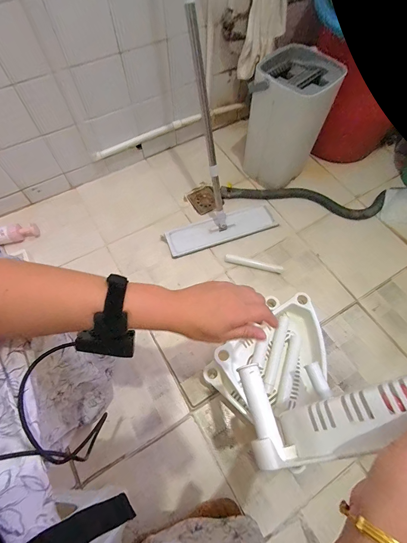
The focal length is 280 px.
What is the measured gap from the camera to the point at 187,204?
1070mm

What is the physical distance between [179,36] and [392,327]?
3.649 ft

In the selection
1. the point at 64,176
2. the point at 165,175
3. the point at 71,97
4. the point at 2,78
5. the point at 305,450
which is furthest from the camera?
the point at 165,175

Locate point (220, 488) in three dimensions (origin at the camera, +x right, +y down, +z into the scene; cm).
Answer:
(3.9, 51.5, 65.8)

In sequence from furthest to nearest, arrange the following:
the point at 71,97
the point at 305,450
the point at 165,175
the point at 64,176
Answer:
the point at 165,175
the point at 64,176
the point at 71,97
the point at 305,450

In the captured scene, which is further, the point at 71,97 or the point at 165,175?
the point at 165,175

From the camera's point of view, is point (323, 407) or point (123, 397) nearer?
point (323, 407)

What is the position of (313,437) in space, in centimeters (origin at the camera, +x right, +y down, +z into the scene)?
(12.0, 18.1, 30.3)

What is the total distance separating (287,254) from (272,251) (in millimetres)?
55

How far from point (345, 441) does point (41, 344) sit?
1.286ft

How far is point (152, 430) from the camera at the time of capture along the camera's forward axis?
717mm

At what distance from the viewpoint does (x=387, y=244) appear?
40.54 inches

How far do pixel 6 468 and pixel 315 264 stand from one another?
922 mm

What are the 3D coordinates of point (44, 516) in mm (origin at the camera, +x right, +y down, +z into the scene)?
(-165, 254, 287)

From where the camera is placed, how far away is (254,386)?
0.358 m

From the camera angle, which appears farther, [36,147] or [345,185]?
[345,185]

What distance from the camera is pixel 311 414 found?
0.314 meters

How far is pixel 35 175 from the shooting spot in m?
0.993

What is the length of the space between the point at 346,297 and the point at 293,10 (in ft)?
3.465

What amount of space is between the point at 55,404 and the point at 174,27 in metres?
1.023

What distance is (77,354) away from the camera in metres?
0.488

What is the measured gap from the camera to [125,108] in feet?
3.182

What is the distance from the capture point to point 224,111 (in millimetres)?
1179
